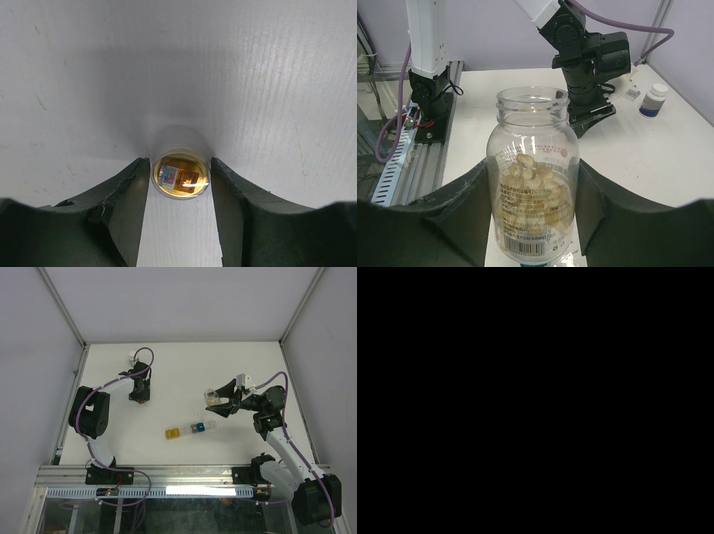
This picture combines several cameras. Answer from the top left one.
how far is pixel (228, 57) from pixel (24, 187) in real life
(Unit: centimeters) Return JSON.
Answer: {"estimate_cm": 18.4}
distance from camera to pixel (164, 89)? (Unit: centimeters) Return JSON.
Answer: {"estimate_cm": 13.2}
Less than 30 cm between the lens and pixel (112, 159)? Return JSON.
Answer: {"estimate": true}
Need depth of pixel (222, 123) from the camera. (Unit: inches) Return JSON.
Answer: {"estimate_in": 5.5}
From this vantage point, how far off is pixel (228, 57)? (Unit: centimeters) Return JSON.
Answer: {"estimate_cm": 12.1}
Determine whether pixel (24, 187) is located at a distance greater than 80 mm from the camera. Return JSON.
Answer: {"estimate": true}
